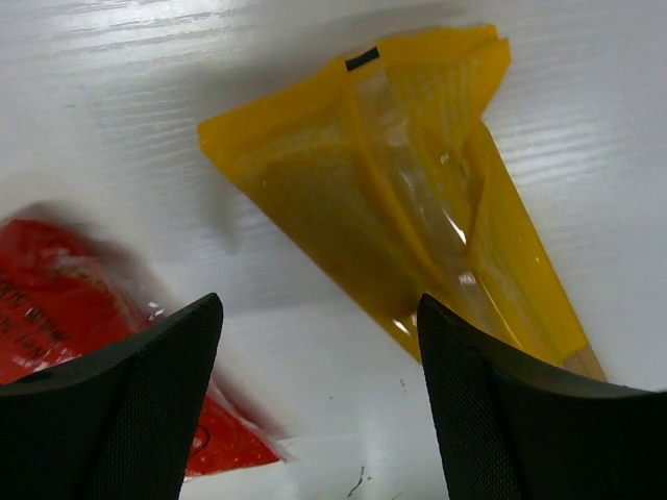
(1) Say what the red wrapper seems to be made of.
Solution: It seems to be made of thin, shiny plastic.
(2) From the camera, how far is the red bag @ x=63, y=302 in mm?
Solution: The red bag @ x=63, y=302 sits about 135 mm away.
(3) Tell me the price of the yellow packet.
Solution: I can't tell its price from the photo.
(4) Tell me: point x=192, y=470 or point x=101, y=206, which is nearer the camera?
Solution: Closer: point x=101, y=206
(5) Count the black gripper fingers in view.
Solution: Two fingers.
